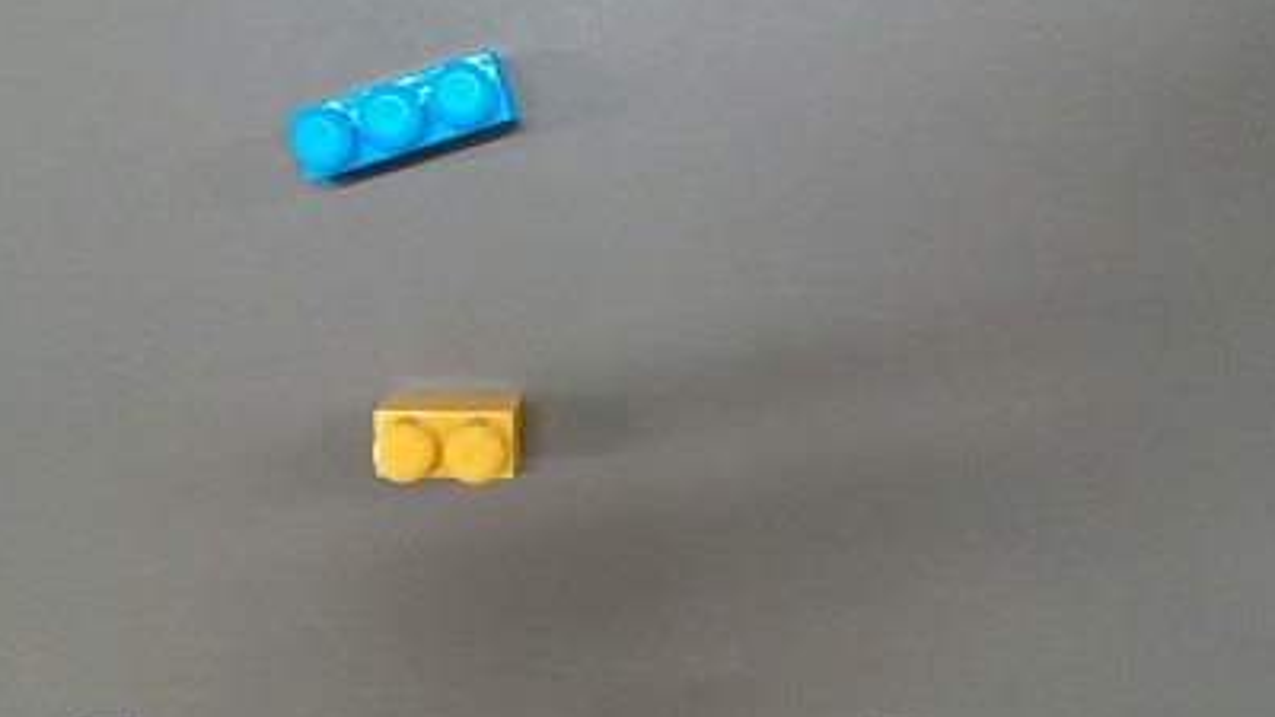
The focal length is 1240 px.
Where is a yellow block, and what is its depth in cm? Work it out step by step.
Location: (438, 434)
Opposite edges: (374, 438), (517, 438)
Size in the image = 517 - 374 = 143 px
Real size: about 6.3 cm
Distance = focal length * real size / size in the image = 1240 * 6.3 / 143 = 54.6 cm
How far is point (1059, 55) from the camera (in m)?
0.560
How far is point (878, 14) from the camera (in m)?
0.559
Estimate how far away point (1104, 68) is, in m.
0.560
